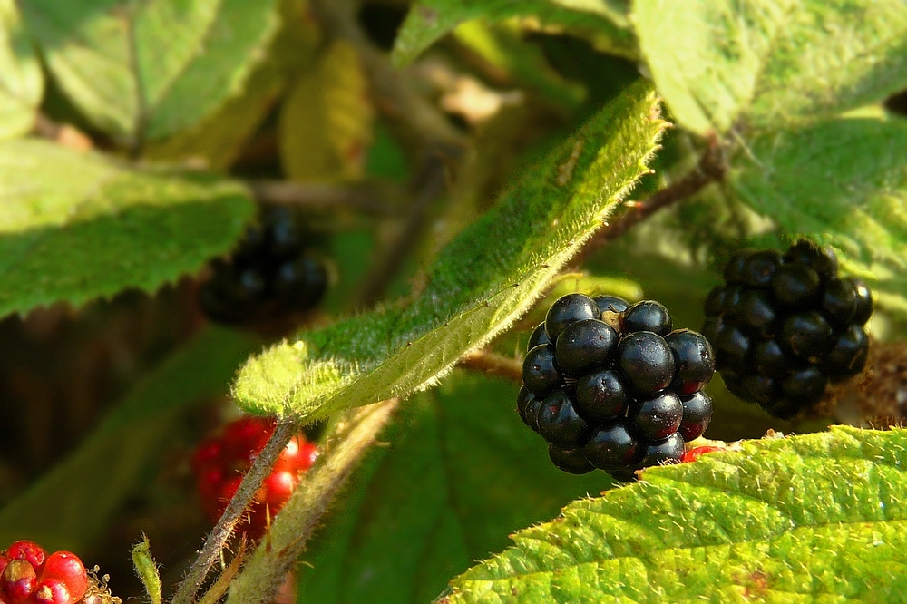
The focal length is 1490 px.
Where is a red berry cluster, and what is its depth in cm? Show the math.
Pixel: (238, 461)
Edges: (196, 480), (316, 455)
Span in the image = sqrt((316 - 196)^2 + (480 - 455)^2) = 123 px
Actual span: about 1.4 cm
Distance = focal length * actual span / span in the image = 1490 * 1.4 / 123 = 17.0 cm
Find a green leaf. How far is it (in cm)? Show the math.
Pixel: (466, 276)
Edges: (277, 414), (662, 127)
Span in the image = sqrt((662 - 277)^2 + (414 - 127)^2) = 480 px
Actual span: about 4.8 cm
Distance = focal length * actual span / span in the image = 1490 * 4.8 / 480 = 14.9 cm
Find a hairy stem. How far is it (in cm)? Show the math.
Pixel: (661, 199)
Edges: (572, 262), (723, 157)
Span in the image = sqrt((723 - 572)^2 + (262 - 157)^2) = 184 px
Actual span: about 2.1 cm
Distance = focal length * actual span / span in the image = 1490 * 2.1 / 184 = 17.0 cm
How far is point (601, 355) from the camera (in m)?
0.14
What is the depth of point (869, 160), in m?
0.17
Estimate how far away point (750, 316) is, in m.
0.16
